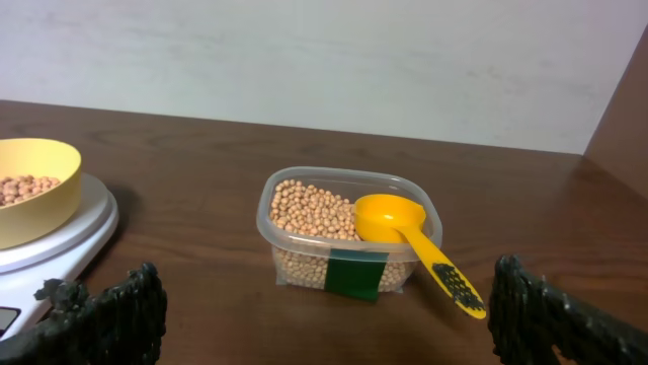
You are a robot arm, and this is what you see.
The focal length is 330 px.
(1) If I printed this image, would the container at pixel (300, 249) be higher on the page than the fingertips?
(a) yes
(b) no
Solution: a
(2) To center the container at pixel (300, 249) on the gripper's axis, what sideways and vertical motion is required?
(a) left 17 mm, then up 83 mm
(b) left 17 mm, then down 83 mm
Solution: b
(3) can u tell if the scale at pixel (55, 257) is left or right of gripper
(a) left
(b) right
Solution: a
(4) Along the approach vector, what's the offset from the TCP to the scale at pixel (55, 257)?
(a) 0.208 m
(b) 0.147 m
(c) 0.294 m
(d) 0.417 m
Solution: b
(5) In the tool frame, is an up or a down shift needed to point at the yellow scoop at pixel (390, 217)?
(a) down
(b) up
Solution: a
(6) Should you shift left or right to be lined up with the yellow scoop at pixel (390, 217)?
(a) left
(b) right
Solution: b
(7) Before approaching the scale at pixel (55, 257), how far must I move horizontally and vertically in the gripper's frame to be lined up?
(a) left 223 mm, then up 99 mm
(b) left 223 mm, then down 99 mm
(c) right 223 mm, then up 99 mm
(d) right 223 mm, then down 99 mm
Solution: b
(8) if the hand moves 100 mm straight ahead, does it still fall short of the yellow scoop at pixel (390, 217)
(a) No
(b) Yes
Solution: b
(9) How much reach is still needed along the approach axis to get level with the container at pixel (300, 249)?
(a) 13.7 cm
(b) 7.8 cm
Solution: a
